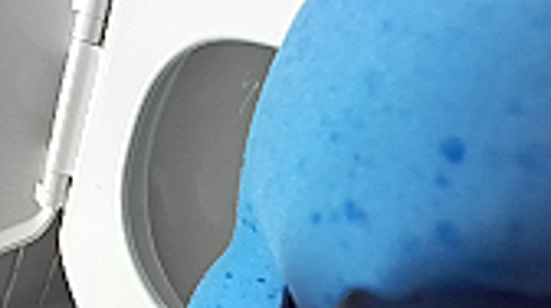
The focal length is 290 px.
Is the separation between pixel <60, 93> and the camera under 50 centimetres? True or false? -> True.
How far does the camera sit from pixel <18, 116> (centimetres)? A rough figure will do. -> 26 centimetres.
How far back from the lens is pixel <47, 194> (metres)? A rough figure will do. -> 0.28 metres.
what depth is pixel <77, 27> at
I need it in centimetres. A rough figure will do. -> 25 centimetres.
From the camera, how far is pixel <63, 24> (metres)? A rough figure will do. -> 0.25 metres.
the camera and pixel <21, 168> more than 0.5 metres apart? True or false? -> False.
